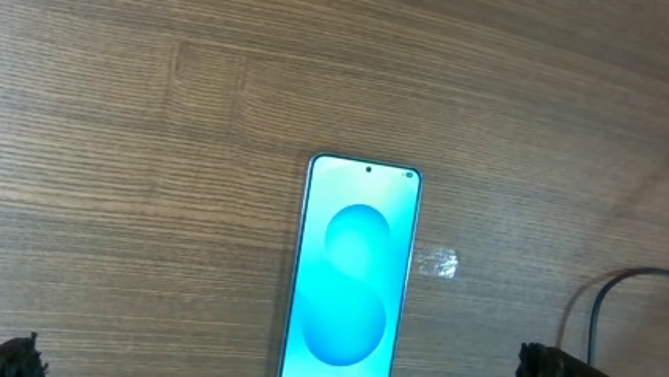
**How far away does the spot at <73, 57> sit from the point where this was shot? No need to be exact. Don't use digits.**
Ten inches

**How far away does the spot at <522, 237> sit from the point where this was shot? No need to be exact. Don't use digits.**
Fourteen inches

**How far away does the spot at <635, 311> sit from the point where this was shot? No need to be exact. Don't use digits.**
Fifteen inches

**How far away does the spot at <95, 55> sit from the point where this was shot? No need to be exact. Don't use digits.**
Ten inches

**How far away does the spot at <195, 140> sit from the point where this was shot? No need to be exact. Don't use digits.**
Eleven inches

